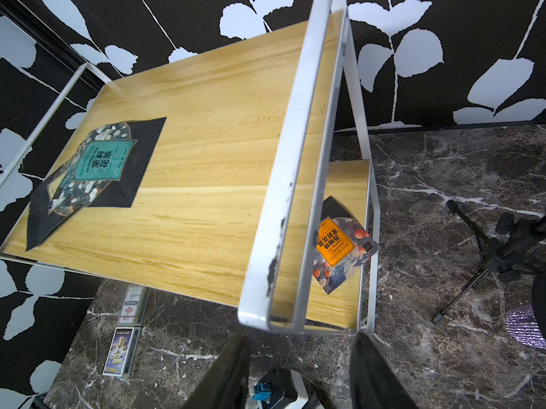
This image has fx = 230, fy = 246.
[request] Relative to my fingertips, how far to the side is the small black tripod? Give it in centimeters.
[reply] Right 22.4 centimetres.
[request] How far ahead along the tool axis is the small black tripod from the TCP? Give it in centimeters.
[reply] 13.0 centimetres.
